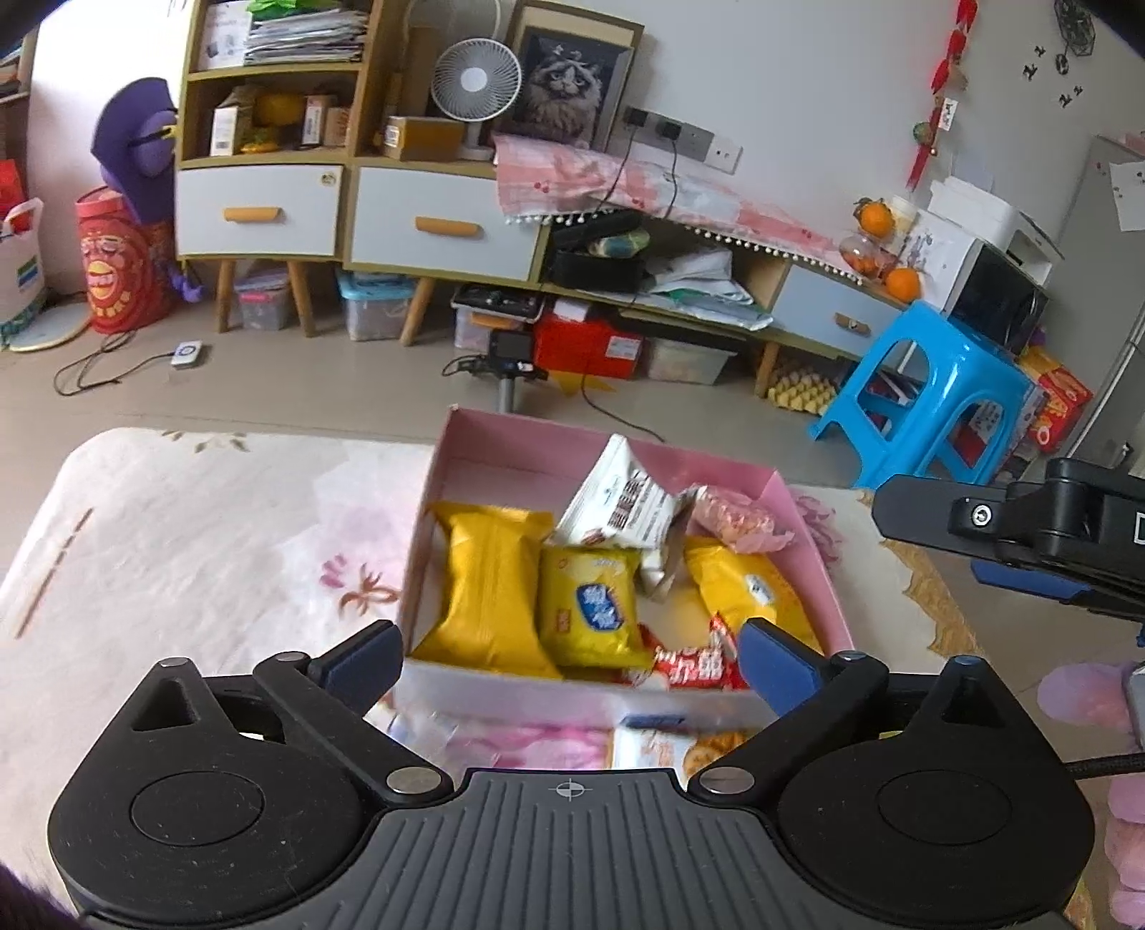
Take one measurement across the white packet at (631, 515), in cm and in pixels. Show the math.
Physical size ≈ 6.2 cm
Edge pixels: (581, 485), (666, 536)
Size in pixels = √((666 − 581)² + (536 − 485)²) = 99 px
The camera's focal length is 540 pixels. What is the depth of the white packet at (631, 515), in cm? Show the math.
Depth = focal length × physical size / size in pixels = 540 × 6.2 / 99 = 33.8 cm
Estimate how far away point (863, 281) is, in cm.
107.6
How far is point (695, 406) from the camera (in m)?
1.206
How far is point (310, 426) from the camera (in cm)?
85.3
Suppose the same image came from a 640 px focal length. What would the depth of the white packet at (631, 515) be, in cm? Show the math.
Depth = focal length × physical size / size in pixels = 640 × 6.2 / 99 = 40.1 cm
